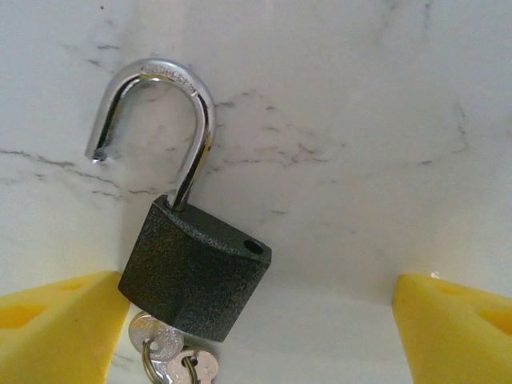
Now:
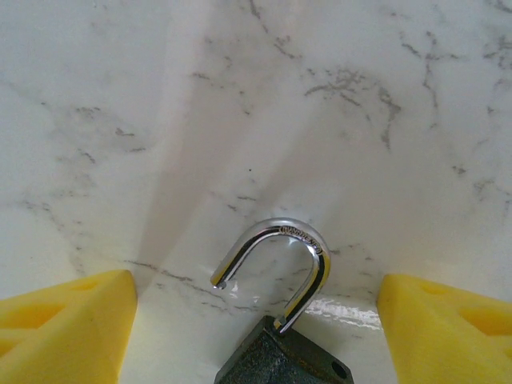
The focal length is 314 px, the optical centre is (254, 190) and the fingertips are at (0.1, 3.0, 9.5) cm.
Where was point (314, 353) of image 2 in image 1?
[219, 229]
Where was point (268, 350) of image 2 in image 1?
[160, 225]
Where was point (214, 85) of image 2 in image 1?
out of view
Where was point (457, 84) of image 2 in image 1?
out of view
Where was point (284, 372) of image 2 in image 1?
[180, 248]
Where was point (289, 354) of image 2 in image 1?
[182, 227]
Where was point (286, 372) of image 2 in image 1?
[183, 247]
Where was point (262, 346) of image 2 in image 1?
[153, 223]
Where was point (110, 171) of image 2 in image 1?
out of view
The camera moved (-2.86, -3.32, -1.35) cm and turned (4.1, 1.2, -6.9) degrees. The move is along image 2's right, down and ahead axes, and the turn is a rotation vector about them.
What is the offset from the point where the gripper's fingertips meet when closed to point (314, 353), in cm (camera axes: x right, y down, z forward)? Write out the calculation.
In image 1: (219, 229)
Lens distortion: small
With the camera's turn undone = (219, 229) rotated by (-4.1, -1.2, 6.9) degrees = (206, 247)
Disparity in x = 206 - 314 = -108 px
Pixels from centre = 206 - 254 = -48 px
Depth = (focal length × move right - pixels from centre × move ahead) / disparity = (314 × (-2.86) - (-48) × (-1.35)) / (-108) = (-898.04 - 64.8) / (-108) = -962.84 / (-108) = 8.9 cm
Right of the camera = (x - centre x) × depth / focal length = (314 - 254) × 8.9 / 314 = 1.7 cm
Down from the camera = (y - centre y) × depth / focal length = (353 - 190) × 8.9 / 314 = 4.6 cm
Offset = (right, down, depth) - fingertips = (1.7, 4.6, 8.9) - (0.1, 3.0, 9.5) = (1.6, 1.6, -0.6) cm
If I closed now, would that point be between the fingertips? maybe
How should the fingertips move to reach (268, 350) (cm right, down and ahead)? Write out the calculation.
In image 1: (160, 225)
Lens distortion: small
With the camera's turn undone = (160, 225) rotated by (-4.1, -1.2, 6.9) degrees = (147, 236)
Disparity in x = 147 - 268 = -121 px
Pixels from centre = 147 - 254 = -107 px
Depth = (focal length × move right - pixels from centre × move ahead) / disparity = (314 × (-2.86) - (-107) × (-1.35)) / (-121) = (-898.04 - 144.45) / (-121) = -1042.49 / (-121) = 8.6 cm
Right of the camera = (x - centre x) × depth / focal length = (268 - 254) × 8.6 / 314 = 0.4 cm
Down from the camera = (y - centre y) × depth / focal length = (350 - 190) × 8.6 / 314 = 4.4 cm
Offset = (right, down, depth) - fingertips = (0.4, 4.4, 8.6) - (0.1, 3.0, 9.5) = (0.3, 1.4, -0.9) cm
If I closed now, would that point be between the fingertips? yes
